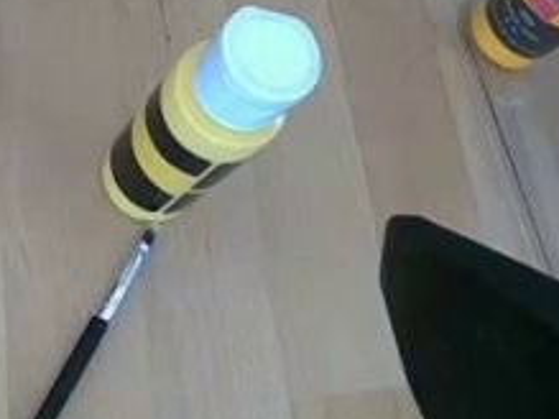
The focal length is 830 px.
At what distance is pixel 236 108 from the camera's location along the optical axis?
0.211 meters

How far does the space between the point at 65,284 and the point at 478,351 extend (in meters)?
0.195

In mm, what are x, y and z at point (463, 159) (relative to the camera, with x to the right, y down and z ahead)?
(71, -21, 356)

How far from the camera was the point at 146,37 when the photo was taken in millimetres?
306

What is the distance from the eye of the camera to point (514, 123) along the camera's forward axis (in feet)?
1.226

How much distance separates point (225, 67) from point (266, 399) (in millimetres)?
128

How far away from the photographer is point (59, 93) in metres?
0.283

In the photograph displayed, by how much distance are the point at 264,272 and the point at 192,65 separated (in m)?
0.102

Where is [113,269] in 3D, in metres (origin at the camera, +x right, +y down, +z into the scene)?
(-0.055, 0.020, 0.274)

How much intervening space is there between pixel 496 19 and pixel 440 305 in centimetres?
28.7

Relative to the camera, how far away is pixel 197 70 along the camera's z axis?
0.216 metres

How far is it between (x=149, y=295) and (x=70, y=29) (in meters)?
0.100

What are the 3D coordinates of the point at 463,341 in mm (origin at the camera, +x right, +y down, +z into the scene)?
(18, 13, 95)

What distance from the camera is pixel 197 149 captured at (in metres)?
0.227

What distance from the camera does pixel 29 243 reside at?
263 millimetres

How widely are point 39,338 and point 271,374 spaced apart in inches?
3.13

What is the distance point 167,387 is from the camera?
10.70 inches

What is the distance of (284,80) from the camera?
205 millimetres
